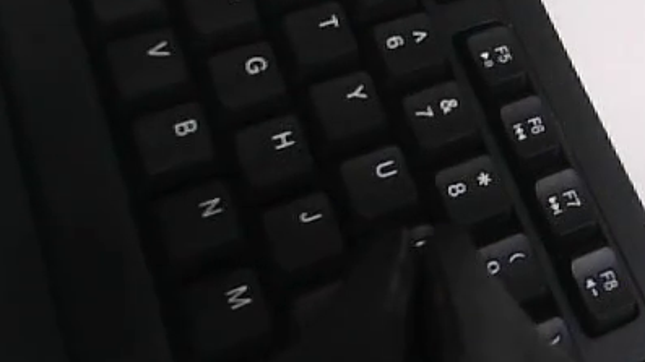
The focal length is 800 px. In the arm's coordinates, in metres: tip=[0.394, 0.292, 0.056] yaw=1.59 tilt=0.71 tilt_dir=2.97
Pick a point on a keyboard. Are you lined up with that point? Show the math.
Keyboard: pixel (223, 30)
Spot straight below the gripper: (372, 340)
Gap right in the image ≈ -0.036 m
Gap up in the image ≈ 0.068 m
Image right, in the arm's axes = (cos(yaw), sin(yaw)) = (cos(1.59), sin(1.59)) = (-0.019, 1.000)
Image up, in the arm's axes = (-sin(yaw), cos(yaw)) = (-1.000, -0.019)
Move = gap right × image right + gap up × image up = -0.036 × (-0.019, 1.000) + 0.068 × (-1.000, -0.019) = (-0.067, -0.037) m
Target = tip + move = (0.394, 0.292) + (-0.067, -0.037) = (0.327, 0.255) m
Distance to move = √((-0.067)² + (-0.037)²) = 0.077 m
Lined up (within 0.02 m)? 0.077 ≥ 0.02, so no
